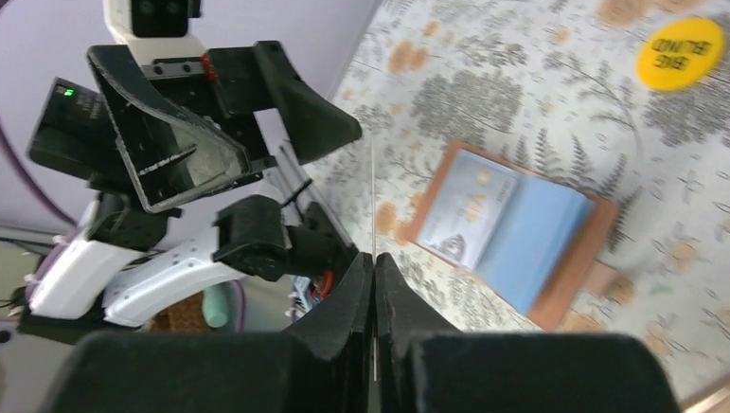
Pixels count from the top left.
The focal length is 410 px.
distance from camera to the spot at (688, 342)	232 millimeters
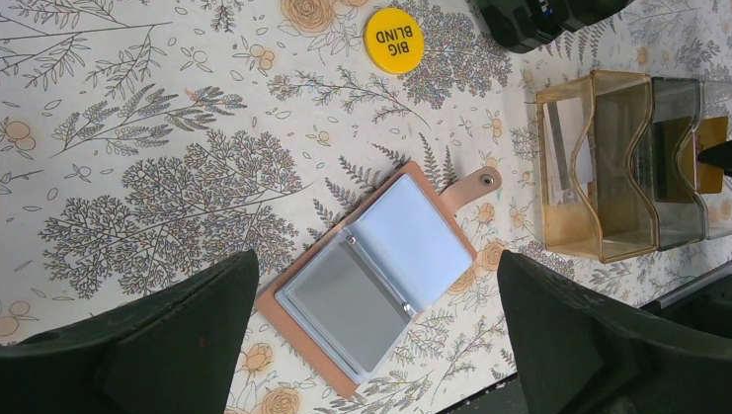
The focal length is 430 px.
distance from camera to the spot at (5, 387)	53 millimeters
